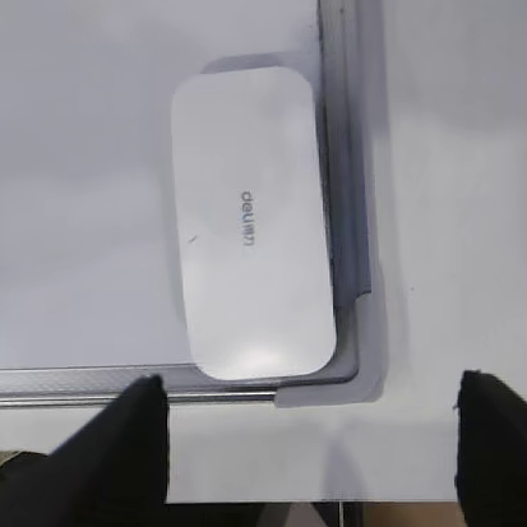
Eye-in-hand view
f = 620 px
Aligning the TCP with the white eraser at x=252, y=223 requires a shift to the left.
From the lens, the white eraser at x=252, y=223 is about 0.254 m away.
